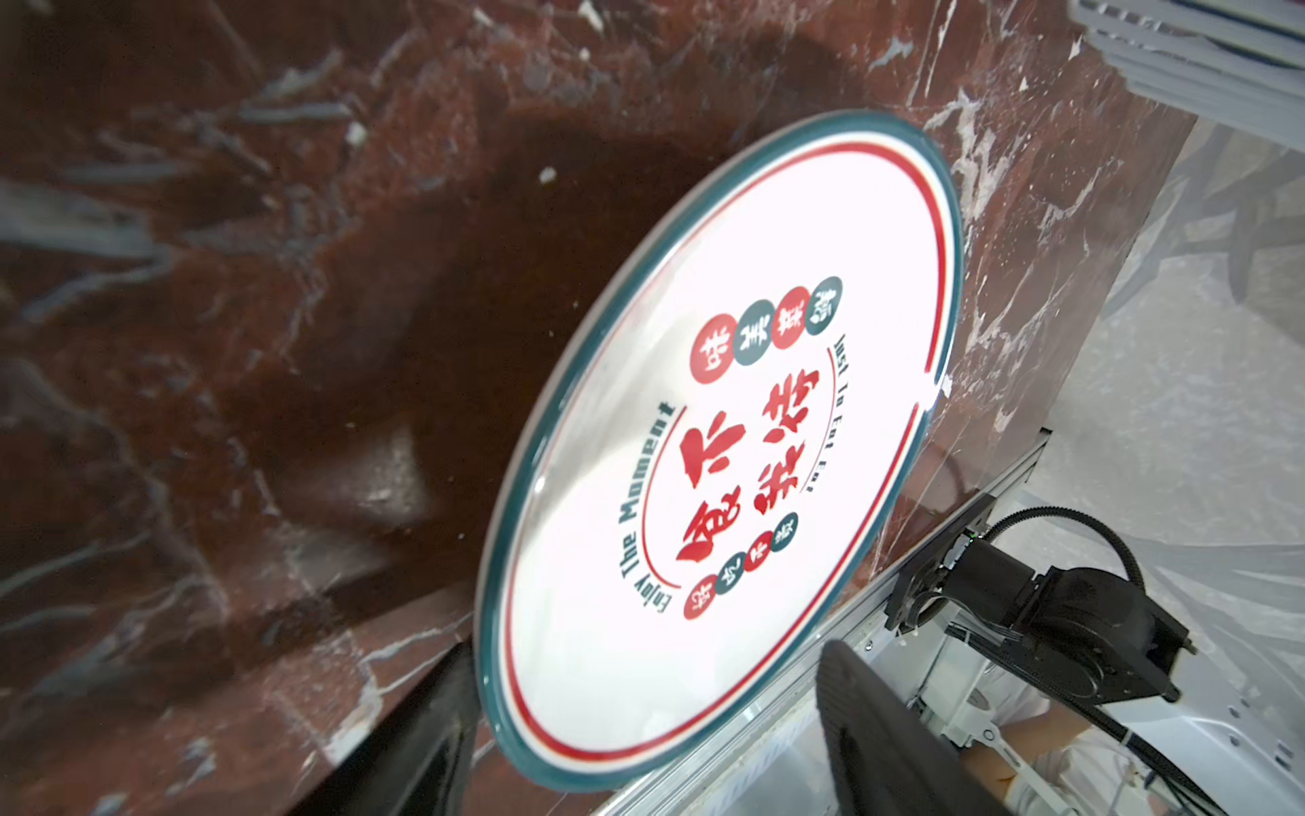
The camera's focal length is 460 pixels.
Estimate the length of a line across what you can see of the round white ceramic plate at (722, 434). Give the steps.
True span ≈ 17.5 cm
Edge pixels: (530, 777), (902, 122)
Span in pixels = √((902 - 530)² + (777 - 122)²) = 753 px
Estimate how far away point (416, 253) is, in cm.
7.8
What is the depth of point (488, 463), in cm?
10.2
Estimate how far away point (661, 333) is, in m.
0.11
